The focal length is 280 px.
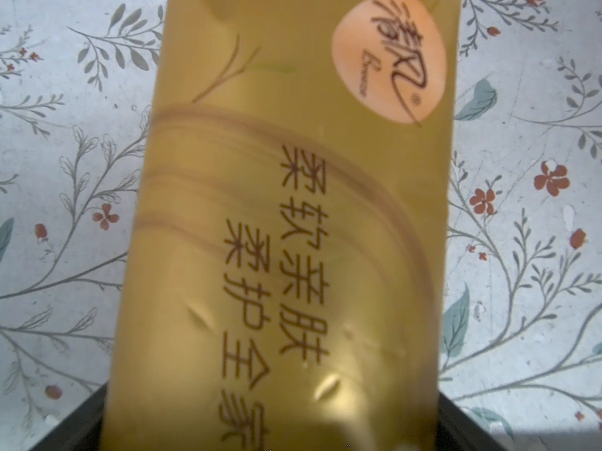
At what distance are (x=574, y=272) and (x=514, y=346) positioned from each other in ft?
0.142

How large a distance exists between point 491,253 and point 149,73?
0.618 ft

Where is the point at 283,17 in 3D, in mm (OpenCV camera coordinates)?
(-4, -42, 61)

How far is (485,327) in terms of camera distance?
0.456ft

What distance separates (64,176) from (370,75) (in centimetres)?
15.0

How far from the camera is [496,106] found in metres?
0.151

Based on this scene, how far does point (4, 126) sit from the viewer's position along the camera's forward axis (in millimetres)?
132

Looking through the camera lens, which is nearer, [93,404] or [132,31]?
[93,404]

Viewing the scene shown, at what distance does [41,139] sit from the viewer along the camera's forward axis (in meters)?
0.132

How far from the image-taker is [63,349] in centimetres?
12.3

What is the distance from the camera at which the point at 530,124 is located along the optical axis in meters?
0.151

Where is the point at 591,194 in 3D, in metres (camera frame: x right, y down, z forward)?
(0.137, -0.014, 0.149)

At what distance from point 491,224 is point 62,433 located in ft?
0.566

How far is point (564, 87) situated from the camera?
15.5 cm

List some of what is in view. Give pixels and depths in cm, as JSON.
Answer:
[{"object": "gold tissue box", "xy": [282, 234], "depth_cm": 5.5}]

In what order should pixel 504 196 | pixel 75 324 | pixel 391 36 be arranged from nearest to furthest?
pixel 391 36 < pixel 75 324 < pixel 504 196

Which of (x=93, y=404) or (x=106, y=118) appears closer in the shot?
(x=93, y=404)

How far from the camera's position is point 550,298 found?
14.3cm
